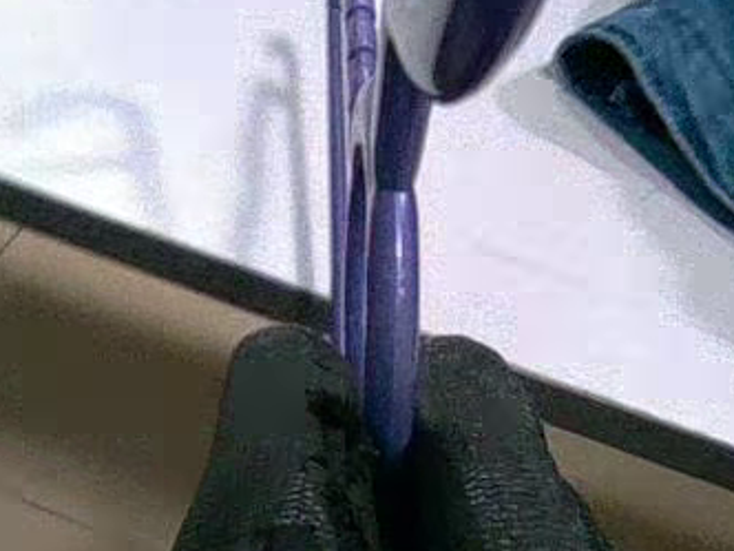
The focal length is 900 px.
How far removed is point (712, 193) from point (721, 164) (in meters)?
0.014

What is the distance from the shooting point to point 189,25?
0.304 metres

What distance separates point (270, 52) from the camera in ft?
0.991

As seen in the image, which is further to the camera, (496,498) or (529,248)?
(529,248)

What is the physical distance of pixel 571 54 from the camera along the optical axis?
325 millimetres

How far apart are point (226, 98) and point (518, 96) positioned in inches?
4.08

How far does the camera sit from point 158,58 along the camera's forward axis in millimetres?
286

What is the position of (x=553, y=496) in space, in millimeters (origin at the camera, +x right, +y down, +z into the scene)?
(14, 17, 66)

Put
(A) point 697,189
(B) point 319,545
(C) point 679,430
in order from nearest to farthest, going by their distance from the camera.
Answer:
(B) point 319,545, (C) point 679,430, (A) point 697,189

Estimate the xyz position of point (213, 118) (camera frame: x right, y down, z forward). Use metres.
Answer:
(-0.048, -0.048, 0.271)

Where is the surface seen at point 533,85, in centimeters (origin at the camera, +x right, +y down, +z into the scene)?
(5.9, -6.7, 32.4)

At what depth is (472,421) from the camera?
0.238ft

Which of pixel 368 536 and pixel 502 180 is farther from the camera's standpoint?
pixel 502 180

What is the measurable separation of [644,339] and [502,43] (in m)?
0.202

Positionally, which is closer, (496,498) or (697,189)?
(496,498)

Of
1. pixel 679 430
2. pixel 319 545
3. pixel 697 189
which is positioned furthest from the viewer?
pixel 697 189

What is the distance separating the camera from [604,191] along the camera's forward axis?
28.8 cm

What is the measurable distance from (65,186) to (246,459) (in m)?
0.191

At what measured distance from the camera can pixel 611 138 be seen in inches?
12.25

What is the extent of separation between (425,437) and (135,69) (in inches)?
9.25

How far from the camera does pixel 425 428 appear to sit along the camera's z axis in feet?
0.242

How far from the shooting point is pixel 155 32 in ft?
0.972

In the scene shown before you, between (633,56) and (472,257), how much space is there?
97 millimetres
